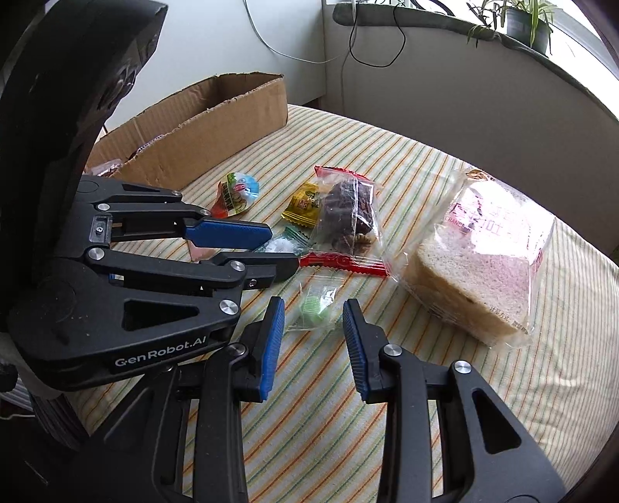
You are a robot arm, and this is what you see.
depth order the spot at (488,91) vs the spot at (440,144) - farther = The spot at (440,144).
depth at the spot at (228,112) = 189 mm.
camera-to-spot at (344,159) distance = 215 mm.
